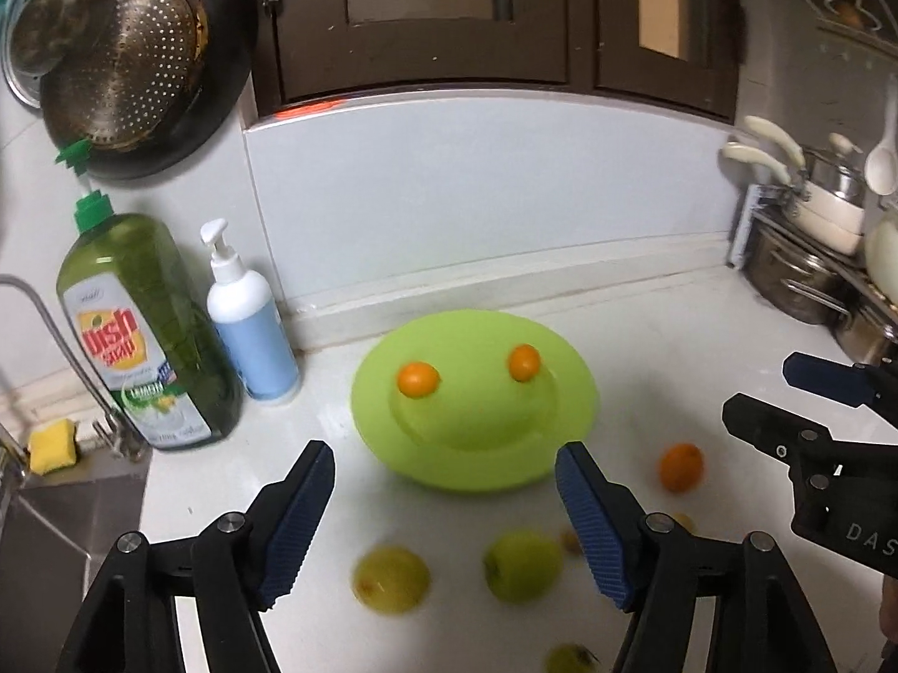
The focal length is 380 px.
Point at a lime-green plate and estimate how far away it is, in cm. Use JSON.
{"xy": [475, 467], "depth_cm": 28.8}
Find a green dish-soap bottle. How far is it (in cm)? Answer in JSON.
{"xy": [144, 324], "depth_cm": 22.3}
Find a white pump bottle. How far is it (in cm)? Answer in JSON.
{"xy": [250, 324], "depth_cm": 29.0}
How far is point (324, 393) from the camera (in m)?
0.372
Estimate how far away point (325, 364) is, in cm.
40.5
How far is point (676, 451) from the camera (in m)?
0.259
